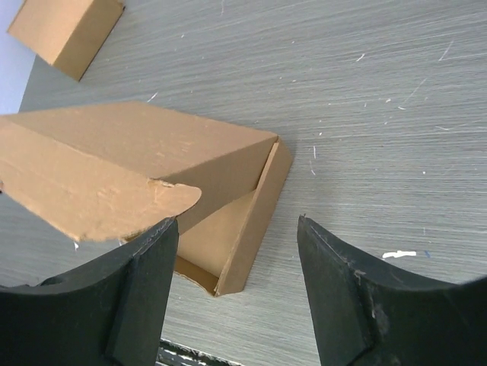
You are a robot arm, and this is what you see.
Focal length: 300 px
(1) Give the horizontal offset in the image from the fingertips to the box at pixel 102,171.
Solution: 9.0 centimeters to the left
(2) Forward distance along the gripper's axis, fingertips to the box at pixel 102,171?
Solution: roughly 5.4 centimeters
